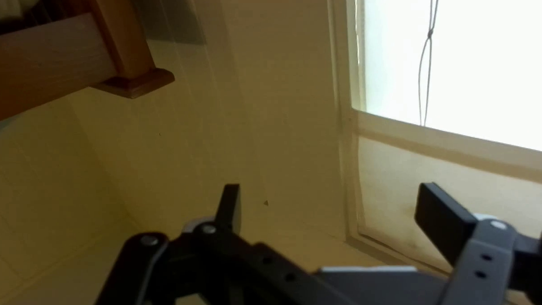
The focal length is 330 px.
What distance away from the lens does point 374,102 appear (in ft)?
1.06

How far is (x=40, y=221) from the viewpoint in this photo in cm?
128.8

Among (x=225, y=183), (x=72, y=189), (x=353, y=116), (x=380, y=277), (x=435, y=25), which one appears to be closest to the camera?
(x=380, y=277)

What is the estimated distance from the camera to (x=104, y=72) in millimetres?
392

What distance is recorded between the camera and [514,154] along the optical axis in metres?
0.26

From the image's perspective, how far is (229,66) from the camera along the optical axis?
0.44 metres

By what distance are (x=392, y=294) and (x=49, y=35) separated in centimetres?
40.6

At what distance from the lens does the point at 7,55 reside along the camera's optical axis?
32.6cm

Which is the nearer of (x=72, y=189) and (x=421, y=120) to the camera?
(x=421, y=120)

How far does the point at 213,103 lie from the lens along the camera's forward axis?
1.726 ft

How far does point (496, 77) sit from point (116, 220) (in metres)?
1.62

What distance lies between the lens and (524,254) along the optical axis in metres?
0.11

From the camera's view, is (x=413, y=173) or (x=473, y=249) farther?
(x=413, y=173)

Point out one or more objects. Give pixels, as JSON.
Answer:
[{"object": "thin looped cord", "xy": [430, 33]}]

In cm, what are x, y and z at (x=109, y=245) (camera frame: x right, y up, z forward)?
(-72.7, -41.8, 147.5)

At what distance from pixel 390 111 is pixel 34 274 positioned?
1.56m

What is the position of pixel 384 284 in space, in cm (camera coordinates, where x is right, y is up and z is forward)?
(3.1, -3.6, 9.0)

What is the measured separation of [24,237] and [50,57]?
4.041ft
